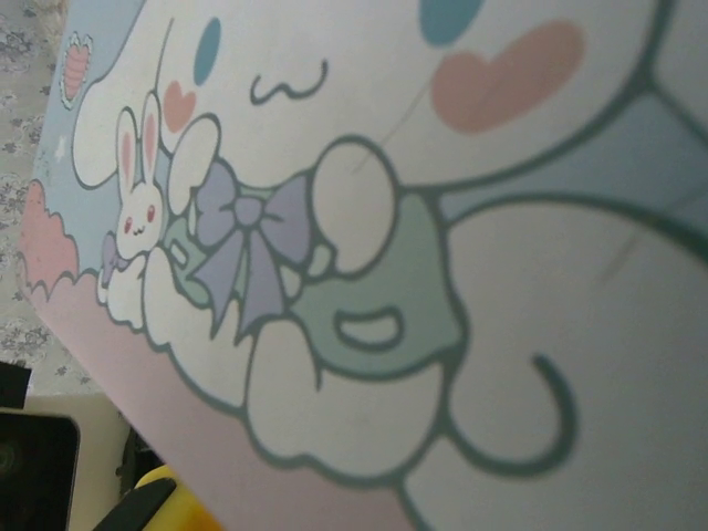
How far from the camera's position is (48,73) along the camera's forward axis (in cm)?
54.5

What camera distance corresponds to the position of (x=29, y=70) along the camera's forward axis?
533mm
